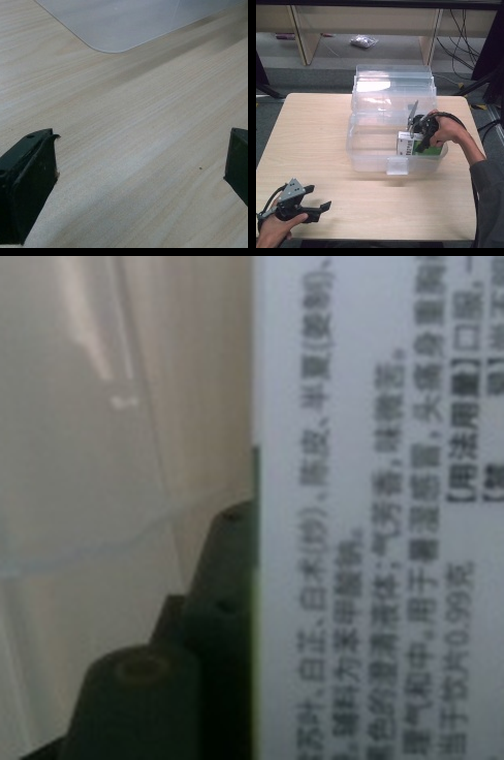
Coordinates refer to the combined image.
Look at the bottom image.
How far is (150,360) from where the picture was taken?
181mm

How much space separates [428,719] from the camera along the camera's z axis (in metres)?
0.06

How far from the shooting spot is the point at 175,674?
0.243 ft

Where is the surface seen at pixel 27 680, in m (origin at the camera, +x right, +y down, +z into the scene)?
(-0.061, 0.047, 0.196)

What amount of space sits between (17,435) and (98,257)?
0.05 metres

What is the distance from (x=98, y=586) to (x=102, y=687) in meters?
0.12

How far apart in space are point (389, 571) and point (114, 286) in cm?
14.2

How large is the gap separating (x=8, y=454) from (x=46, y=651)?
5.4cm

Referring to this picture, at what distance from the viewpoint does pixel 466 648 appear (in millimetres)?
60

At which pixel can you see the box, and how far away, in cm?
[447, 493], 5.8 cm

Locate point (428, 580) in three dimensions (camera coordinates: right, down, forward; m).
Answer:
(0.015, 0.006, 0.059)

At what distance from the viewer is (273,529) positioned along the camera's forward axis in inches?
2.37

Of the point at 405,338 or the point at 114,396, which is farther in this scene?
the point at 114,396

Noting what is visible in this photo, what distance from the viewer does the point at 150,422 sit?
0.600 feet

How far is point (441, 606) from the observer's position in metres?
0.06

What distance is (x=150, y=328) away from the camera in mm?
180

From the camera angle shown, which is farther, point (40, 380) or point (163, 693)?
point (40, 380)
